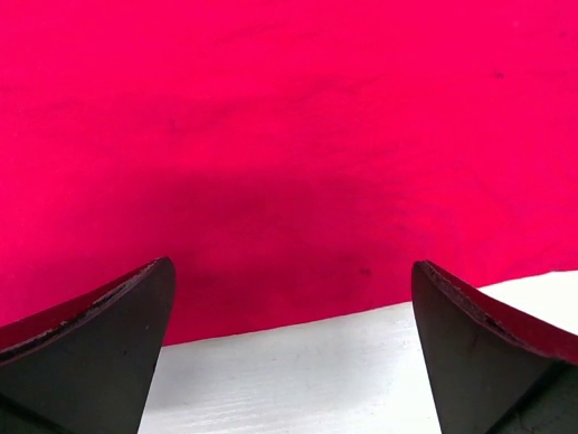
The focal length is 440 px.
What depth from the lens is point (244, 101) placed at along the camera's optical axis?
0.601 feet

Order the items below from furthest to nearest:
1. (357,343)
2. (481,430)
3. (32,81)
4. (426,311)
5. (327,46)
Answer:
(357,343) > (327,46) > (32,81) > (426,311) > (481,430)

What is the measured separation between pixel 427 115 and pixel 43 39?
0.529 feet

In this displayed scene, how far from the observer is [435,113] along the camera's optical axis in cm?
20.4

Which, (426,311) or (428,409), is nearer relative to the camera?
(426,311)

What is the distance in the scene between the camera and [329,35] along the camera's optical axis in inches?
7.37

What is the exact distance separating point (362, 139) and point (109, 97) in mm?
106

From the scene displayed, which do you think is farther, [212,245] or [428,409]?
[428,409]

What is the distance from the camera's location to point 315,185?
19.7 centimetres

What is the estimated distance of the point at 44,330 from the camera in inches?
3.40

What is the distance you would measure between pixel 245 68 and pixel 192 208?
0.203 ft

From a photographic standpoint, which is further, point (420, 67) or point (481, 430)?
point (420, 67)

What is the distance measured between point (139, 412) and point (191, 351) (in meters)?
0.074

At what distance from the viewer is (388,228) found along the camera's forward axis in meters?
0.208

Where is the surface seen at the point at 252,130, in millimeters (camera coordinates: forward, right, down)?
(186, -15, -36)

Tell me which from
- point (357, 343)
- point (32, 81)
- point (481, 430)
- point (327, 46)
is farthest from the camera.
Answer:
point (357, 343)

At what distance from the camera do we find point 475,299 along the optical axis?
0.337ft

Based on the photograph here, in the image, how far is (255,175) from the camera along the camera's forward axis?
189 millimetres

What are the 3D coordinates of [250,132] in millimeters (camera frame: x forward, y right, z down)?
(186, -16, -35)

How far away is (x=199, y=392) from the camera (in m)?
0.197

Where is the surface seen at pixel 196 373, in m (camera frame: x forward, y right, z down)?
(0.196, -0.041, 0.069)

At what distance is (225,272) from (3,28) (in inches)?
4.84

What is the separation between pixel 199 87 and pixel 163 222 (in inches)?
2.22
